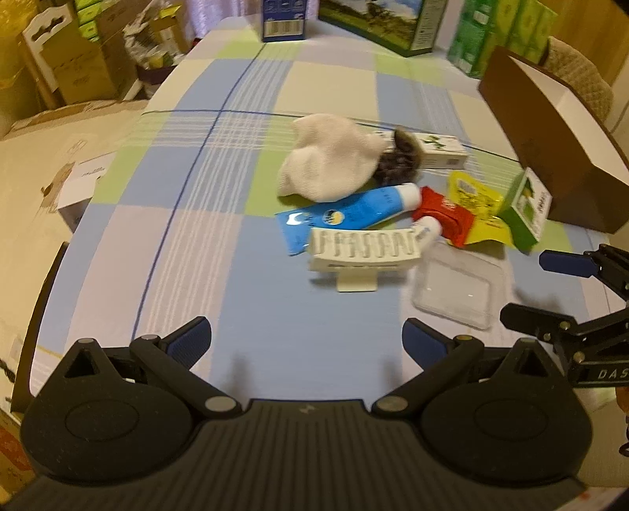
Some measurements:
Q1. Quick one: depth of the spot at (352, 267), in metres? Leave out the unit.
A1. 0.231

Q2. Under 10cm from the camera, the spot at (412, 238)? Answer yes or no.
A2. no

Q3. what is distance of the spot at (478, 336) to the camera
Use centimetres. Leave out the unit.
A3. 24.5

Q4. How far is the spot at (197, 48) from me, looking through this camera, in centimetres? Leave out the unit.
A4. 45.3

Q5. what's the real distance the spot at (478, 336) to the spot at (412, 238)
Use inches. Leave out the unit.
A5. 5.0

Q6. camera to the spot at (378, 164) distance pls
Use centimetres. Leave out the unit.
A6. 28.9

